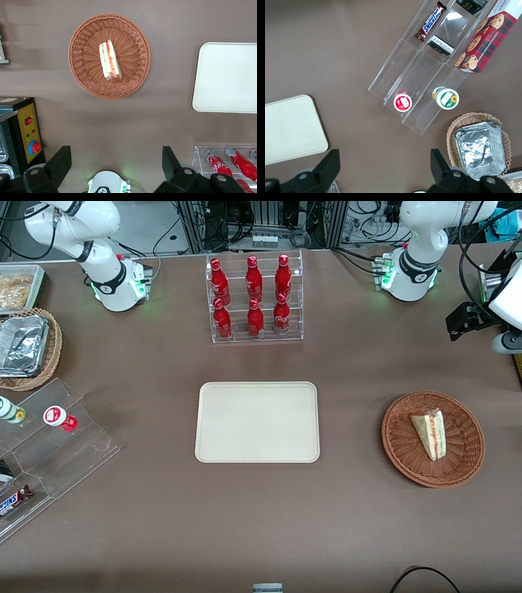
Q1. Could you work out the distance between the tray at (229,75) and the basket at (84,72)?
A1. About 55.3 centimeters, straight-line.

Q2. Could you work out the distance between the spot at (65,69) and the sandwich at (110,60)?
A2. Around 22.3 centimeters, point to point.

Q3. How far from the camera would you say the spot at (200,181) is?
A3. Approximately 10.0 centimeters.

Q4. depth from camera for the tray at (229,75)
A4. 58.9 centimeters from the camera.

